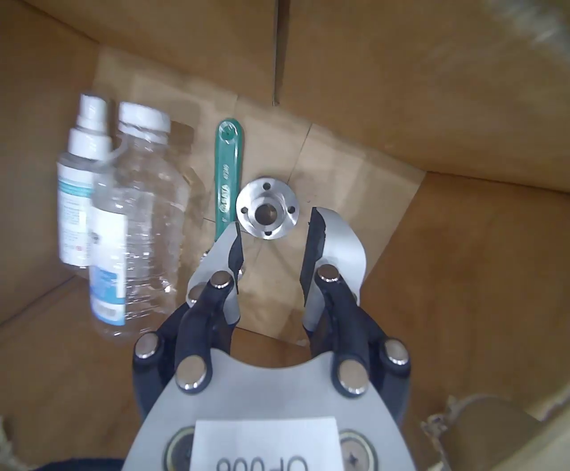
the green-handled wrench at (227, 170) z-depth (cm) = 17.5
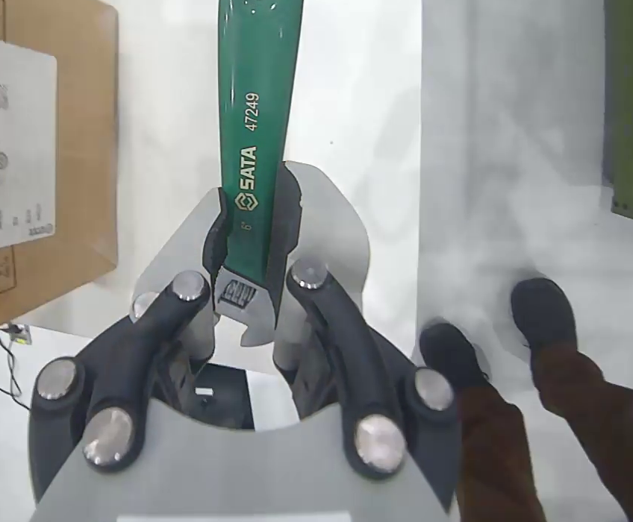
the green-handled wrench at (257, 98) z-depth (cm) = 10.2
